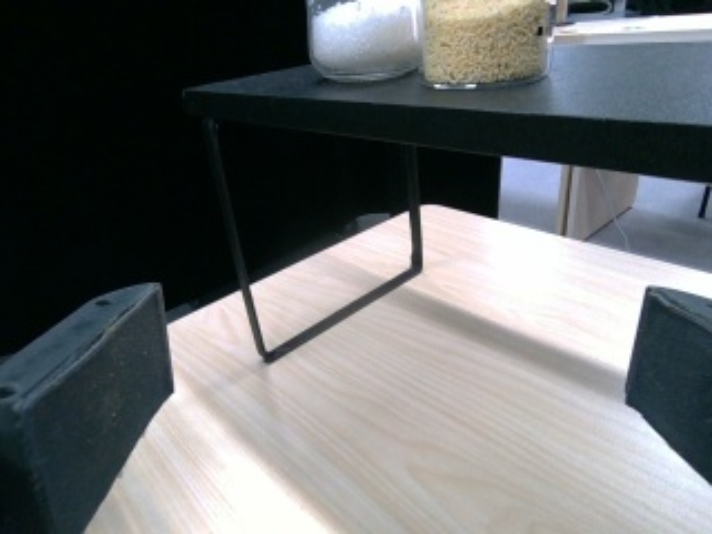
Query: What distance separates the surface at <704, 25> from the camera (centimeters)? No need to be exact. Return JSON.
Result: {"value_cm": 135}
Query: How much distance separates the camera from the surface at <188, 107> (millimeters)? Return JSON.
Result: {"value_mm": 318}
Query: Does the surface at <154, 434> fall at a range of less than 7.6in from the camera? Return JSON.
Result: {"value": false}
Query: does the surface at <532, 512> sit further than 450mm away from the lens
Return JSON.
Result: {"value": false}
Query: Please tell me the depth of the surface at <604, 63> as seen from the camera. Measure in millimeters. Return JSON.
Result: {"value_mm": 241}
